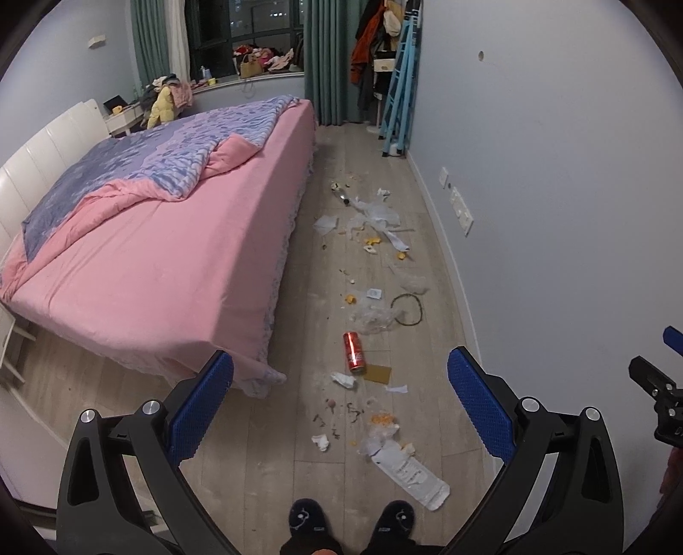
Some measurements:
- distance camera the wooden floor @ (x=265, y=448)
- 0.686 m.
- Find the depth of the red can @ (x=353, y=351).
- 0.875 m.
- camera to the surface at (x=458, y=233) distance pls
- 1.074 m.
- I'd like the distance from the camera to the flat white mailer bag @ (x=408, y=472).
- 0.625 m.
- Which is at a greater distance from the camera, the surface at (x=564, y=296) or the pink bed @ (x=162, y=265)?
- The pink bed @ (x=162, y=265).
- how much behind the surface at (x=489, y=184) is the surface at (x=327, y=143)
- 1.260 m.
